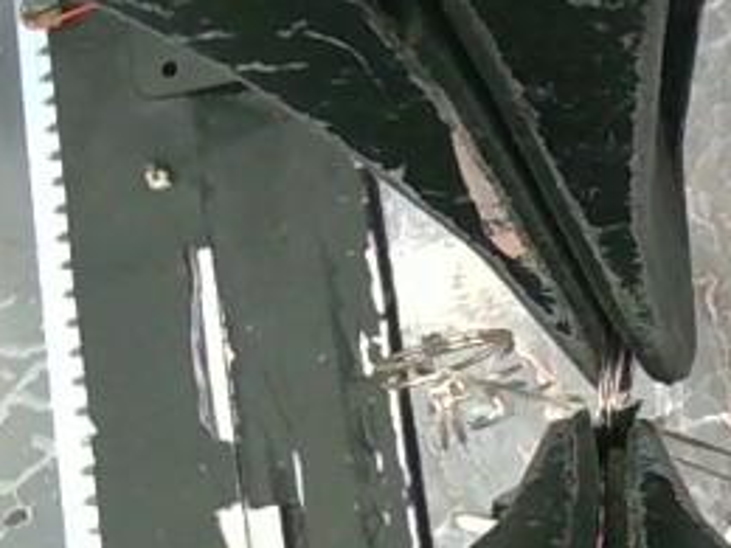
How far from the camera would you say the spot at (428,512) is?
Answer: ~42.5 centimeters
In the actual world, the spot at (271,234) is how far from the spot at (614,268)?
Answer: ~33.5 centimeters
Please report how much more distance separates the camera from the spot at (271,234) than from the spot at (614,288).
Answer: ~32.6 centimeters
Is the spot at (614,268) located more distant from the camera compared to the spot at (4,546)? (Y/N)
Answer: N
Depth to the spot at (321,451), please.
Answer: ~43.9 centimeters
